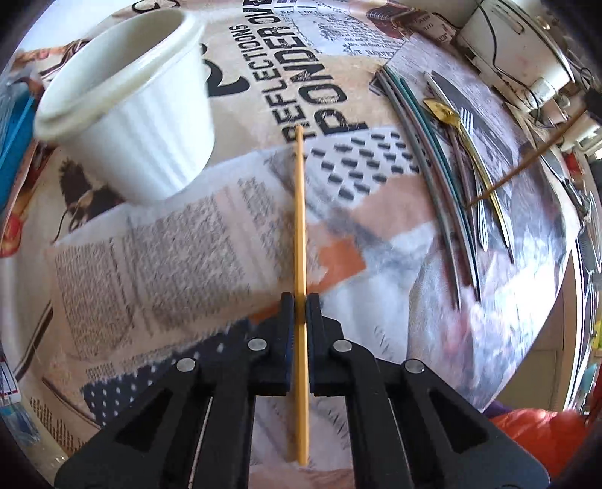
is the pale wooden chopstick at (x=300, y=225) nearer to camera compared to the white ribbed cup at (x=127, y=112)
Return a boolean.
false
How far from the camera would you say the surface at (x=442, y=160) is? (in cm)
~17.0 centimeters
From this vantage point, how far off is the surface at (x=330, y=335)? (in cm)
~8.7 centimeters
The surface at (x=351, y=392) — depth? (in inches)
~2.4 inches
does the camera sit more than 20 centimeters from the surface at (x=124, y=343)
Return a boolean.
false
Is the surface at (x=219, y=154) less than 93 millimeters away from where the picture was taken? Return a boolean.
false
